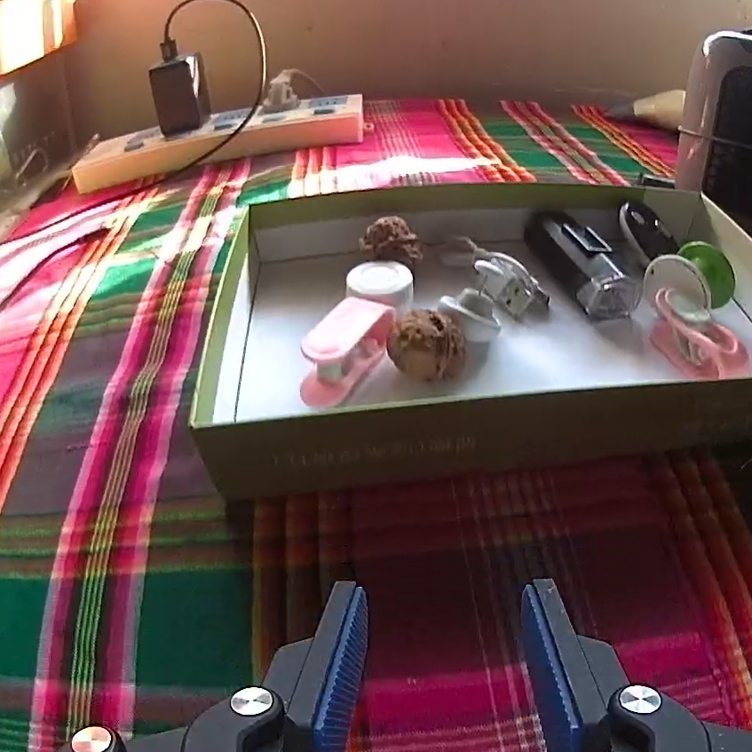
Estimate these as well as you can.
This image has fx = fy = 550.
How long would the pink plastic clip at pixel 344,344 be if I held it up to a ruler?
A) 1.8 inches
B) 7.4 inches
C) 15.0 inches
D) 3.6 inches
A
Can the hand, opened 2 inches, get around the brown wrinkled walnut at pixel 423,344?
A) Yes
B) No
A
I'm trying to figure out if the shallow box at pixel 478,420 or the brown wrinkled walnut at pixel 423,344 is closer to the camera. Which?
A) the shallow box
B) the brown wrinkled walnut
A
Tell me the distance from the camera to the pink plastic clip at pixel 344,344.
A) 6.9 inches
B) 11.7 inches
A
